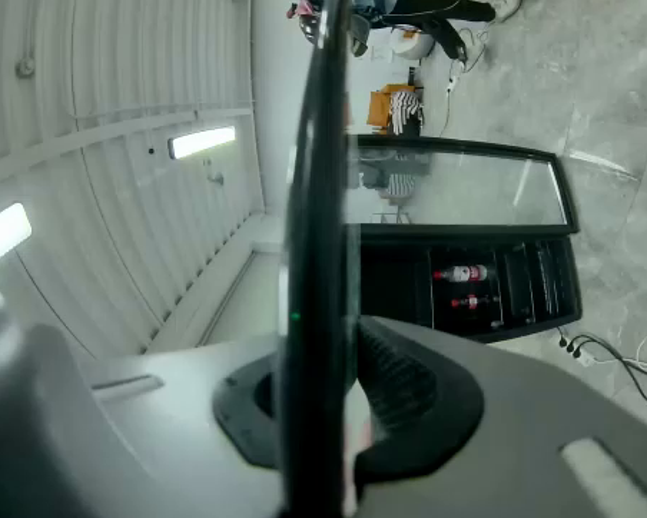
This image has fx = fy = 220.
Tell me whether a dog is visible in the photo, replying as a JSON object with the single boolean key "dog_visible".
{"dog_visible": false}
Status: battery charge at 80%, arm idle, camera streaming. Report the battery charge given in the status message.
80%
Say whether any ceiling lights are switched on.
Yes, they are on.
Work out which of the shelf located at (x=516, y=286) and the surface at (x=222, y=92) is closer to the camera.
the shelf located at (x=516, y=286)
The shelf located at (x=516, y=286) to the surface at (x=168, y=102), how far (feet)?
10.4 ft
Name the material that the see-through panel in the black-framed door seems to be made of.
Glass, or clear plastic
